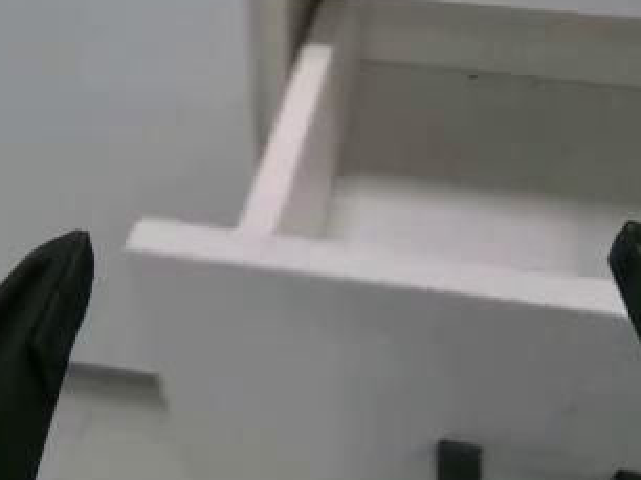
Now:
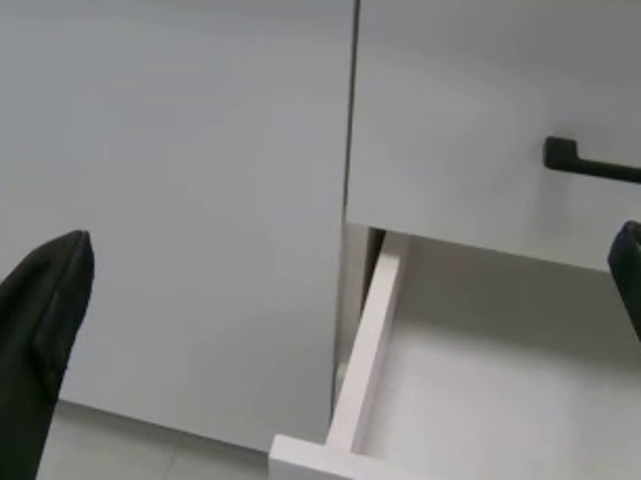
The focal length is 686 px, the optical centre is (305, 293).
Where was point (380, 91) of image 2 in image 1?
out of view
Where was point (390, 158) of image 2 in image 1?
out of view
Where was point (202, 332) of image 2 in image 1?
[91, 207]
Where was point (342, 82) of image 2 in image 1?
out of view
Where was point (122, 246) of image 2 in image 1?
out of view
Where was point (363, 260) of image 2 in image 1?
[284, 58]
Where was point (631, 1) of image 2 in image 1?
out of view
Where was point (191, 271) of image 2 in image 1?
[62, 109]
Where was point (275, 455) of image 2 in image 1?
[135, 242]
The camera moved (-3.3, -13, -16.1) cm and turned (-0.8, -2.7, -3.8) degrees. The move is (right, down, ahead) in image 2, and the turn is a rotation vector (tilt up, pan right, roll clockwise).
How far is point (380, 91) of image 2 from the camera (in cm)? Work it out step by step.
Match in image 1: out of view, so can't triangulate
Estimated depth ≈ 47.3 cm
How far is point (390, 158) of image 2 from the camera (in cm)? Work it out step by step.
Match in image 1: out of view, so can't triangulate
Estimated depth ≈ 51.2 cm
